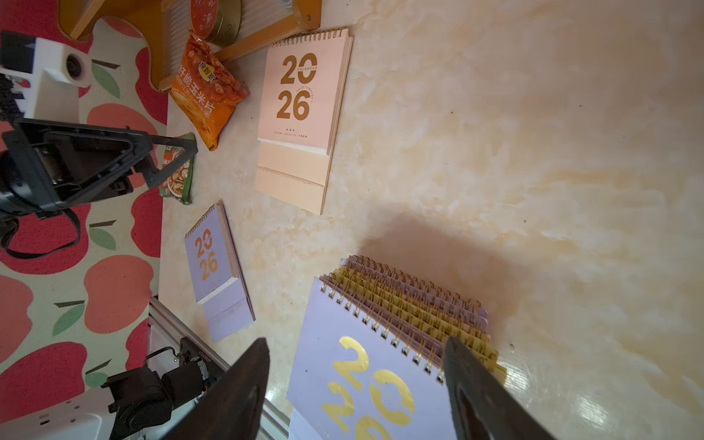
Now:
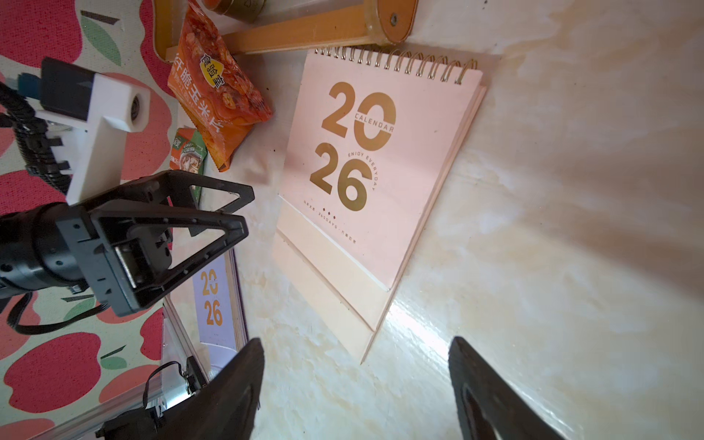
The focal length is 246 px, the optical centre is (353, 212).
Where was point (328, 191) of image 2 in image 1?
[288, 117]
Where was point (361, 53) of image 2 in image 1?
[296, 39]
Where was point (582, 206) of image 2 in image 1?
[394, 70]
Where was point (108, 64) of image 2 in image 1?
[110, 97]
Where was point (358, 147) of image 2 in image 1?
[301, 84]
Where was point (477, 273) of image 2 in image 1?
[365, 121]
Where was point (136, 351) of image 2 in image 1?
[122, 366]
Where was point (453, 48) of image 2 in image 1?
[338, 26]
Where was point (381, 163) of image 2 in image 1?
[313, 86]
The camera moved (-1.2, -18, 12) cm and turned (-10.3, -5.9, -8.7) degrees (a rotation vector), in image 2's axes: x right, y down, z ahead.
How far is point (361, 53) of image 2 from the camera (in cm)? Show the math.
In image 1: (296, 39)
Lens distortion: small, but non-square pixels can throw off triangulation
Estimated depth ≈ 17.7 cm
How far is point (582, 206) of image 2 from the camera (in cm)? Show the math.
In image 1: (394, 70)
Lens distortion: small, but non-square pixels can throw off triangulation
Estimated depth ≈ 11.7 cm
